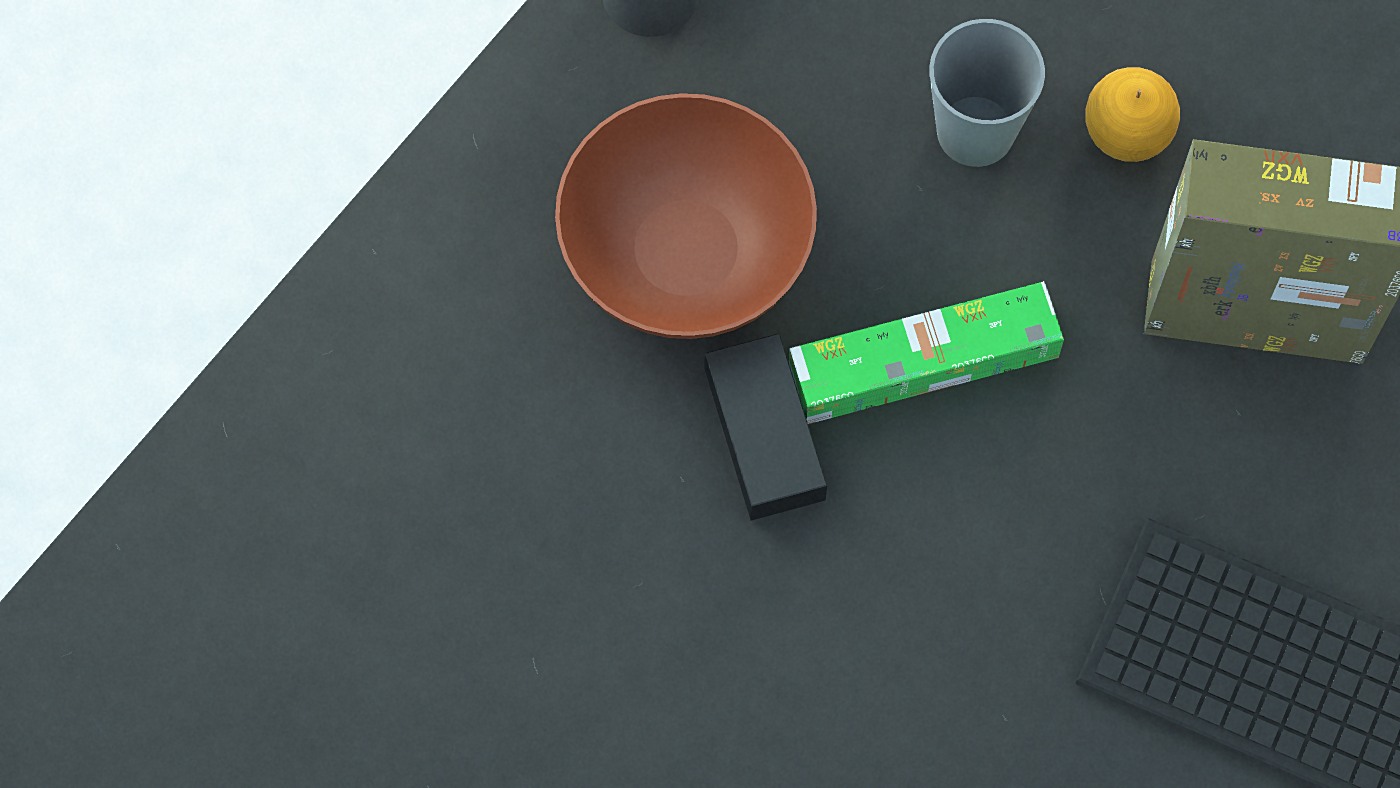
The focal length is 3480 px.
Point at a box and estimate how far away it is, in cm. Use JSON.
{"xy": [765, 427], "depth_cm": 244.4}
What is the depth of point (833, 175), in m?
2.546
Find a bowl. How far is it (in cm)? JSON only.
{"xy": [686, 215], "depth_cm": 253.1}
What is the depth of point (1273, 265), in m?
2.351
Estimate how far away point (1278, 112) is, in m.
2.564
